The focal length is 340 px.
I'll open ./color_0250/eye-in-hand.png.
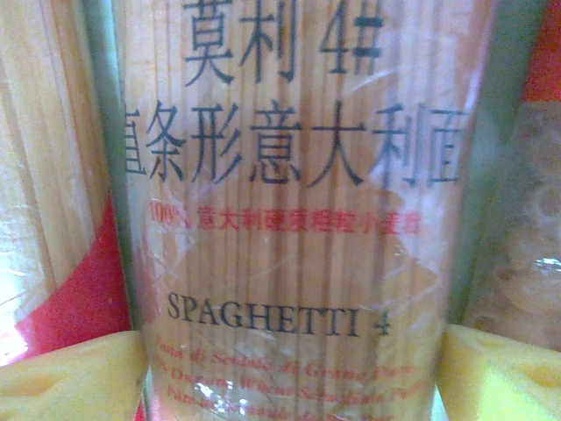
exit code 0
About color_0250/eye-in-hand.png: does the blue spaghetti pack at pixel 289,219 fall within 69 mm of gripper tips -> yes
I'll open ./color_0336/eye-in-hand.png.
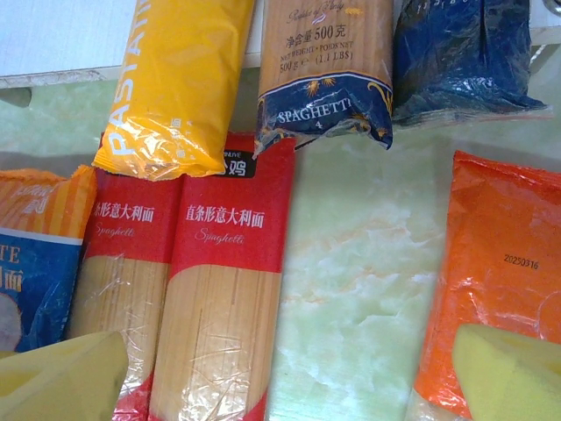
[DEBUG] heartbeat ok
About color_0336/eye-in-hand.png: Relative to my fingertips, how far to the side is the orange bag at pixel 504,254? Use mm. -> right by 123
